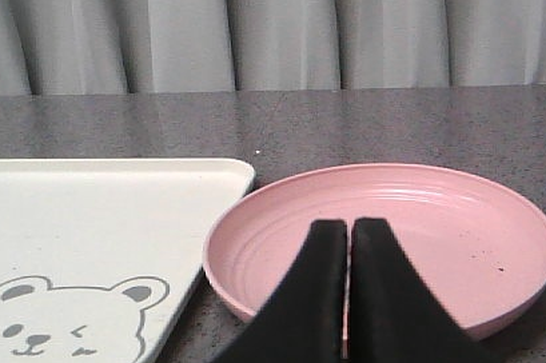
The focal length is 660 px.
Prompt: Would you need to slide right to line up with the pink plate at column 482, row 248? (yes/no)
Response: Yes

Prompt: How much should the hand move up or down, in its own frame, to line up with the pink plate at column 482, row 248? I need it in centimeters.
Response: Down 15.6 centimeters

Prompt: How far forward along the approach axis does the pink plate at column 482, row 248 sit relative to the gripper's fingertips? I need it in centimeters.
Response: Approximately 24.2 centimeters

